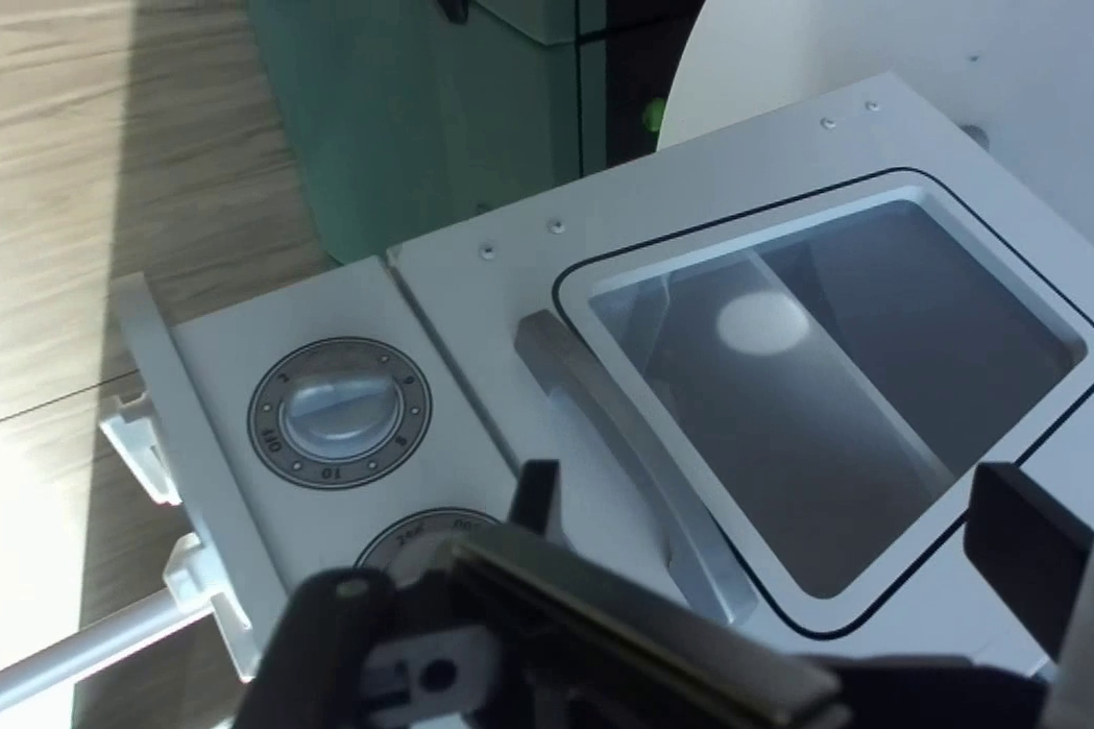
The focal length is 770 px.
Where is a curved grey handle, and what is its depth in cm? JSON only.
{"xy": [709, 577], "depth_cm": 22.5}
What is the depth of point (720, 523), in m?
0.256
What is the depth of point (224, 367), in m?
0.263
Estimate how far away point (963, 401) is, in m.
0.315
